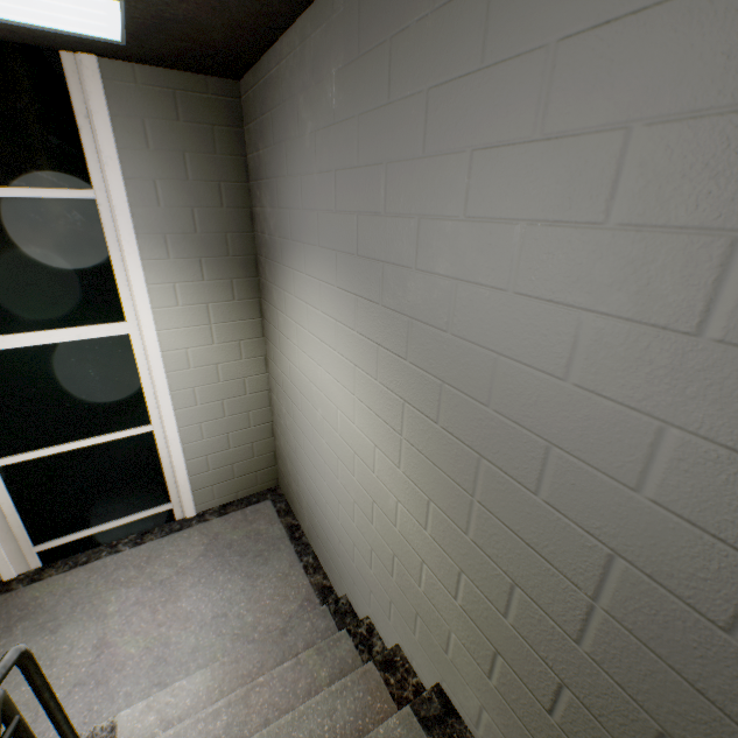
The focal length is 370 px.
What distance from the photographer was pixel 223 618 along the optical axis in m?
2.56

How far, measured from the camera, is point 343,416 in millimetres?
2009

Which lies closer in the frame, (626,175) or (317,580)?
(626,175)

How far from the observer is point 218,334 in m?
2.95

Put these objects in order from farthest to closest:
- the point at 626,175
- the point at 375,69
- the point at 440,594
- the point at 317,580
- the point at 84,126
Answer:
the point at 317,580
the point at 84,126
the point at 440,594
the point at 375,69
the point at 626,175

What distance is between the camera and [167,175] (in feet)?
7.97

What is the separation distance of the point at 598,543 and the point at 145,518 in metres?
3.73

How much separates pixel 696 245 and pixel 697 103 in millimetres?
212

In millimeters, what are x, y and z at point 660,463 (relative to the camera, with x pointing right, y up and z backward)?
(557, -181, -716)

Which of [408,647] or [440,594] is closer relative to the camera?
[440,594]

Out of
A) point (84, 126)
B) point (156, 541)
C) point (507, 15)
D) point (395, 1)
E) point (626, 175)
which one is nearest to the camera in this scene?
point (626, 175)

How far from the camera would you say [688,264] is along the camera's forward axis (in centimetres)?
62

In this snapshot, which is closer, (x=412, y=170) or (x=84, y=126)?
(x=412, y=170)

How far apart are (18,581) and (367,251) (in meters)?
3.57

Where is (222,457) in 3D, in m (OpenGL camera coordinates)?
(-1.33, -0.80, -3.35)

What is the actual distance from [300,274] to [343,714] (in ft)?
7.13

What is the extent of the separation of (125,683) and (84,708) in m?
0.20

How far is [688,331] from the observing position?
0.64 metres

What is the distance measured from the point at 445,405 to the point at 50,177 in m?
2.78

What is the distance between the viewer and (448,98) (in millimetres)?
991

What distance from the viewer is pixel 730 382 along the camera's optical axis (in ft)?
1.99

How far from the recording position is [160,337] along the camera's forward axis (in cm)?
275

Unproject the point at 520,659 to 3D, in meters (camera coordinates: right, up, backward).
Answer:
(0.47, -0.90, -1.16)
